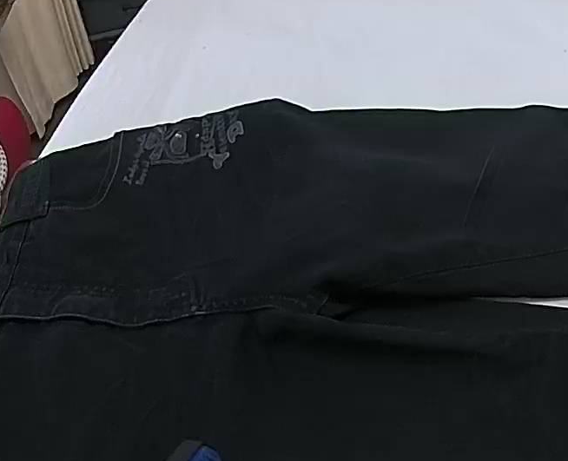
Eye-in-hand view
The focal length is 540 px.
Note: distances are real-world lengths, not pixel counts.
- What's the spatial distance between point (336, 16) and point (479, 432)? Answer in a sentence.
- That's roughly 0.54 m.
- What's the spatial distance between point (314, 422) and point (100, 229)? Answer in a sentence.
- That's roughly 0.21 m.
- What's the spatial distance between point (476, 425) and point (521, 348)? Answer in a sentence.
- That's roughly 0.06 m.
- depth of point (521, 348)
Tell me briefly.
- Approximately 0.27 m.
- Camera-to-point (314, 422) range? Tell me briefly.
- 0.26 m, roughly.
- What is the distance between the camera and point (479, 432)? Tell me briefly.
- Maybe 0.24 m.
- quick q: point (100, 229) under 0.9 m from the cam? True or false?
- True
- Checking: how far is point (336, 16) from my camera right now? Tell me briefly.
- 0.63 m, roughly.
